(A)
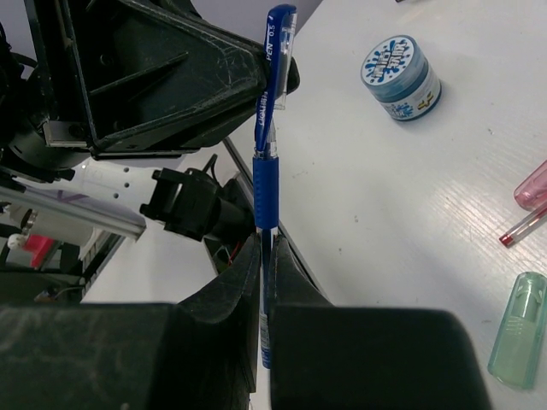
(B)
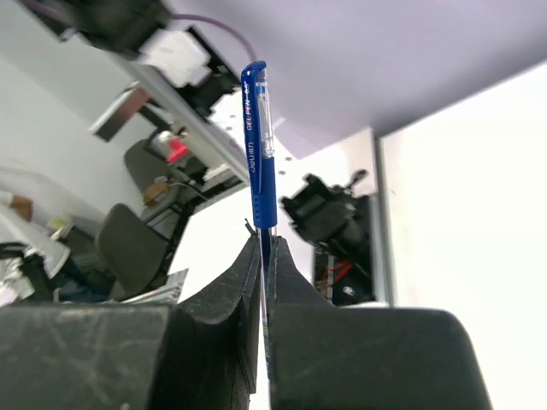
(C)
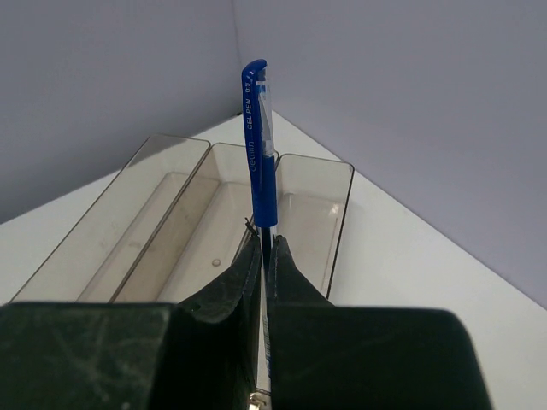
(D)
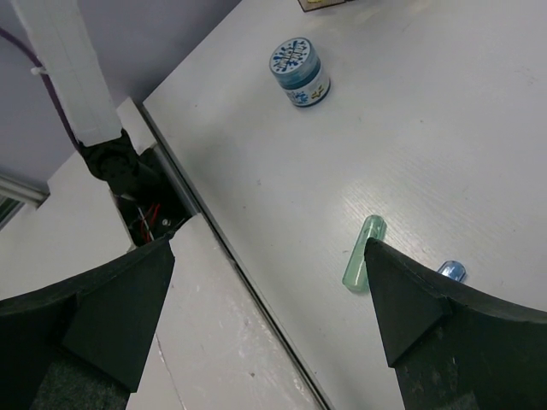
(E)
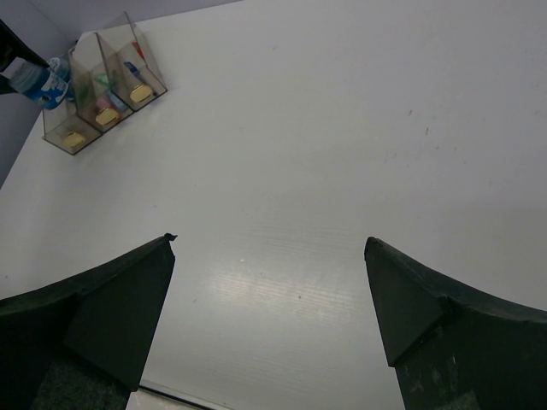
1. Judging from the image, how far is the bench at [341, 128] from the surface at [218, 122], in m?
0.210
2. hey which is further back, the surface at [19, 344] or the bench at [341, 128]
bench at [341, 128]
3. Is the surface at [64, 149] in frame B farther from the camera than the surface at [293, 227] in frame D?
Yep
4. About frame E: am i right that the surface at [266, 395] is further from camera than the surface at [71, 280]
Yep
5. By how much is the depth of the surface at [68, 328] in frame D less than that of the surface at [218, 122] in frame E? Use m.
0.484
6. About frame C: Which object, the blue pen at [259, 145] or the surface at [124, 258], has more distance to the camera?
surface at [124, 258]
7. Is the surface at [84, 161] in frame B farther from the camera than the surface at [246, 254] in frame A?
Yep
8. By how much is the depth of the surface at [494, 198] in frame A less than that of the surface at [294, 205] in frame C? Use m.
0.086
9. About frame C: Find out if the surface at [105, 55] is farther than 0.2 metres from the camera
Yep
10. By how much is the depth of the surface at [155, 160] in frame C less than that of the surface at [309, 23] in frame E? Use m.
0.184
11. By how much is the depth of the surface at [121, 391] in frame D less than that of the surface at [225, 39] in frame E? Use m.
0.541
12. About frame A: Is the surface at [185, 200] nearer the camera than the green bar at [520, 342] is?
Nope
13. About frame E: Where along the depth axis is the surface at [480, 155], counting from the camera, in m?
0.396
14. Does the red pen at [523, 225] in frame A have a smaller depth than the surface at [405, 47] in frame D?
Yep
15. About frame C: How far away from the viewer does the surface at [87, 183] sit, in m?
0.470
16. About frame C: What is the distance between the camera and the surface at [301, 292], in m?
0.086
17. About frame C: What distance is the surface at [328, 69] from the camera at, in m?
0.373
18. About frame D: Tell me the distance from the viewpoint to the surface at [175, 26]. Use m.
0.685
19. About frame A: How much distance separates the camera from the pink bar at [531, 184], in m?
0.274
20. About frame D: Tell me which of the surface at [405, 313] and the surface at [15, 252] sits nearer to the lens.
surface at [405, 313]
